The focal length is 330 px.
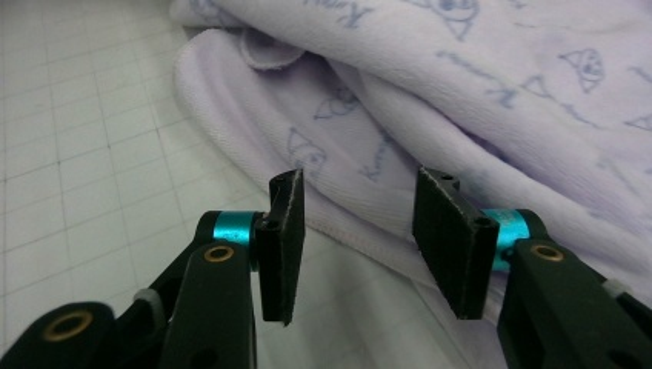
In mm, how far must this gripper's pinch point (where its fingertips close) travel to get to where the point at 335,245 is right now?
32

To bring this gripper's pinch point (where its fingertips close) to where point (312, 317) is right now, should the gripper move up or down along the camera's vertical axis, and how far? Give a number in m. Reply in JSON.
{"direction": "down", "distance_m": 0.042}

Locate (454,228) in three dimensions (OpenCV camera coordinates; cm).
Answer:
(3.0, 1.0, 7.8)

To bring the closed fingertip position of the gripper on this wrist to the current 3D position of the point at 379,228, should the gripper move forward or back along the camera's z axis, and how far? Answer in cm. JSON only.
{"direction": "forward", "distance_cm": 2.9}

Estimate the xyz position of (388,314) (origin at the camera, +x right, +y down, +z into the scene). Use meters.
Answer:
(0.024, 0.049, 0.127)

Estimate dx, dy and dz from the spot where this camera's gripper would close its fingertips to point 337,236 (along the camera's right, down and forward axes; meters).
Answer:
(-0.004, 0.013, 0.028)

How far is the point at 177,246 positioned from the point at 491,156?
0.124 metres

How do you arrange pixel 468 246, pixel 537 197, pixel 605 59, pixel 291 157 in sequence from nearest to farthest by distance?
1. pixel 468 246
2. pixel 537 197
3. pixel 291 157
4. pixel 605 59

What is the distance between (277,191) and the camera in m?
0.091

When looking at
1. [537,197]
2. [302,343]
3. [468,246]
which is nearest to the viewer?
[468,246]

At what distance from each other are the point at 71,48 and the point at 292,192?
0.668 ft

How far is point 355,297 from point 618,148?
0.510 ft

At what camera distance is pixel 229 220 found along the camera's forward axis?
80mm

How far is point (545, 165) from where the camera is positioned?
0.114 metres

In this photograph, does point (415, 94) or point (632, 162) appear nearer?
point (415, 94)

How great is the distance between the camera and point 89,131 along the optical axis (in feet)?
0.555

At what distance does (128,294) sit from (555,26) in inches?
11.05

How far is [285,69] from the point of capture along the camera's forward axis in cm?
17.9

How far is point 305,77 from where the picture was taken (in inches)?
6.96

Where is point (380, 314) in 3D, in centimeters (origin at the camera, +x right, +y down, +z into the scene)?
(2.1, 4.9, 12.7)

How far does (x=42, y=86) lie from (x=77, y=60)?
25mm

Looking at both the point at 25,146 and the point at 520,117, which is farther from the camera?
the point at 25,146

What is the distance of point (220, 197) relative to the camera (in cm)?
15.0

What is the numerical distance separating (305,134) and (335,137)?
0.015 metres

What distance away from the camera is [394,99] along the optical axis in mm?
135

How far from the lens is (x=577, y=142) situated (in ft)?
0.368

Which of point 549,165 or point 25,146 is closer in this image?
point 549,165
